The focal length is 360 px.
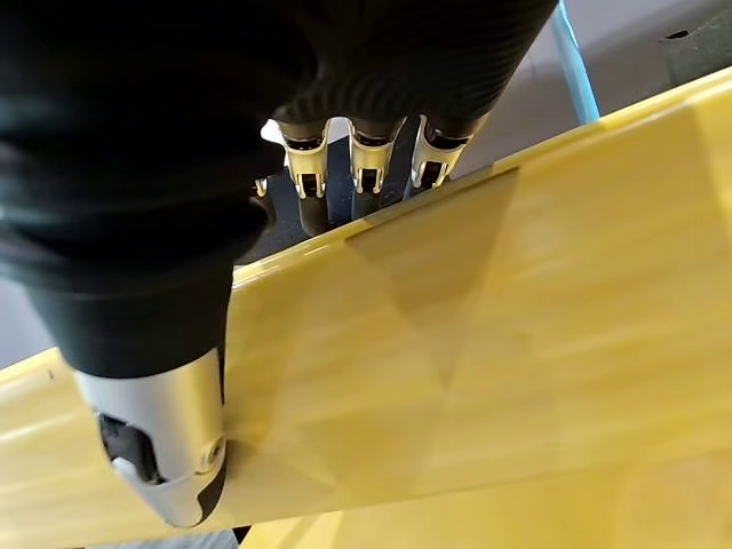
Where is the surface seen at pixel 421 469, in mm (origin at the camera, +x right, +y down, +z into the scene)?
(20, 47, 96)

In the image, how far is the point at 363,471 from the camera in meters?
0.100

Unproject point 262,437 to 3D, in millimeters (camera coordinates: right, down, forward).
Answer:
(-25, 42, 104)

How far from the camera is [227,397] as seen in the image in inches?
4.07

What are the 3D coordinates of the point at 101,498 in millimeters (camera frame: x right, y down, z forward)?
(-82, 68, 120)

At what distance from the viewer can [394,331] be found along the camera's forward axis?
3.53 inches

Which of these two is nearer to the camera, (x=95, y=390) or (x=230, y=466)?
(x=95, y=390)

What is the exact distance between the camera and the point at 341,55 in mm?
61

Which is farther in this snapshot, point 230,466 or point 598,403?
point 230,466

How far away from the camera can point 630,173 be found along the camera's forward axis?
7.2cm

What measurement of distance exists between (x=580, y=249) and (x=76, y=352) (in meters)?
0.099

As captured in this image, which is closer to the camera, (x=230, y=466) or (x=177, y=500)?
(x=177, y=500)

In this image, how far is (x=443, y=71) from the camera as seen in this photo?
0.068 meters

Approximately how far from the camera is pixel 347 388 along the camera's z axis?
0.096 metres

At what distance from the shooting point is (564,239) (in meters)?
0.077

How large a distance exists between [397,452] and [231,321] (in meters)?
0.057

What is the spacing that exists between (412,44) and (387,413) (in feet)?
0.266

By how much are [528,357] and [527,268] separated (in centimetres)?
2.1

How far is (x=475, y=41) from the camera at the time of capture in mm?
62

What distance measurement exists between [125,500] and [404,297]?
11.3cm
